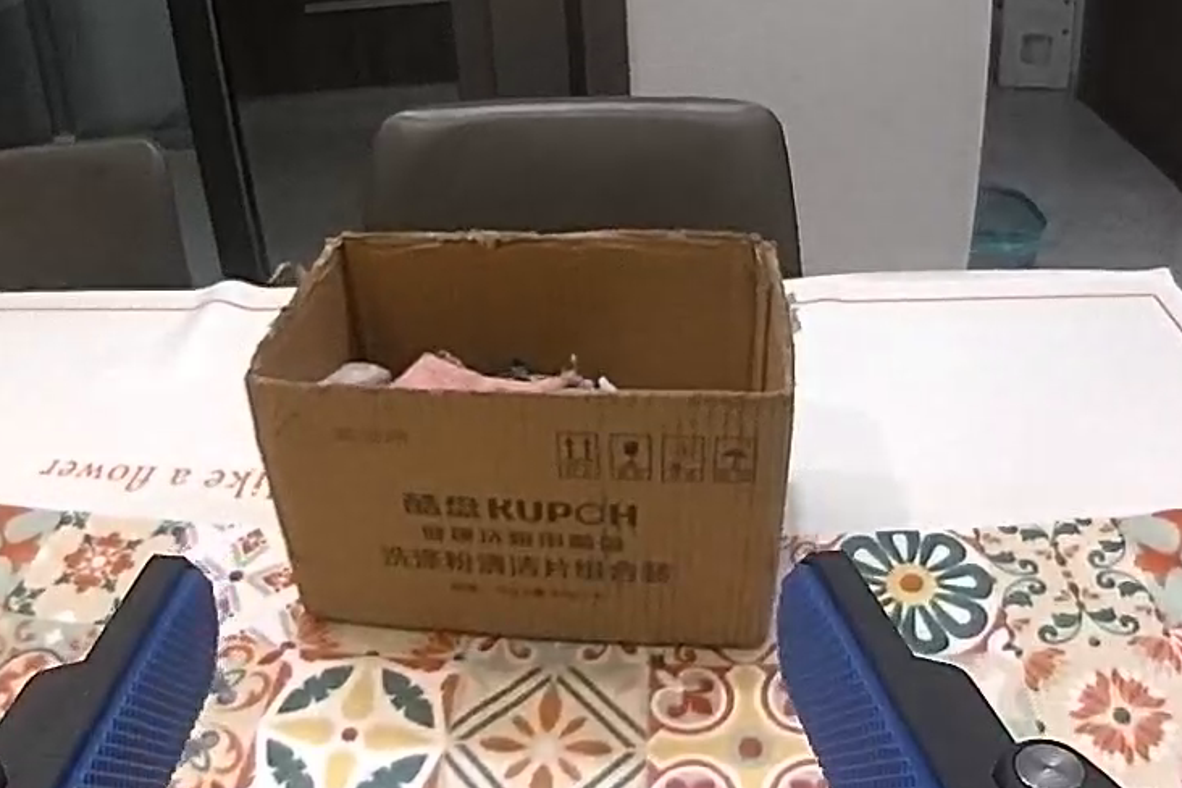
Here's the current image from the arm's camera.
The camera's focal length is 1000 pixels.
Distance of the cardboard box located at (627, 514) from the lens? I need it in inches.
16.2
Tell me the width of the cardboard box located at (627, 514) in the real world. I need it in inches.
8.8
